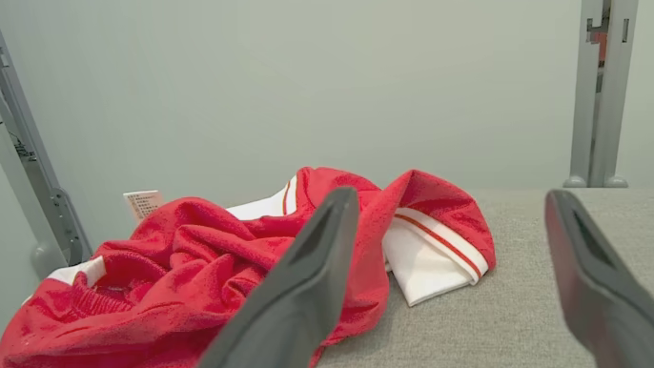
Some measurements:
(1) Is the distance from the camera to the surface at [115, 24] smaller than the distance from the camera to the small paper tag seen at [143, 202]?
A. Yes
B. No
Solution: B
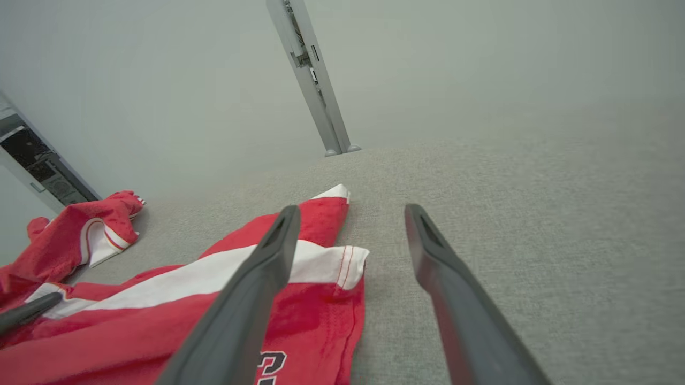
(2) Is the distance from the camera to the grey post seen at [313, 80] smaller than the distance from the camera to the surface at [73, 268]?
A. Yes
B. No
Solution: B
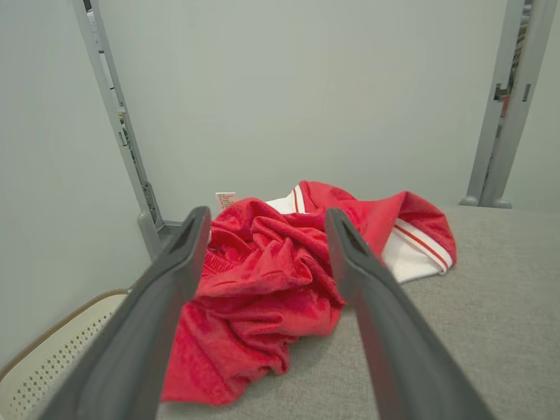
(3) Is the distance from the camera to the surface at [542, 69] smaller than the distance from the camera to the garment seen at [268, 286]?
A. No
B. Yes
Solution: A
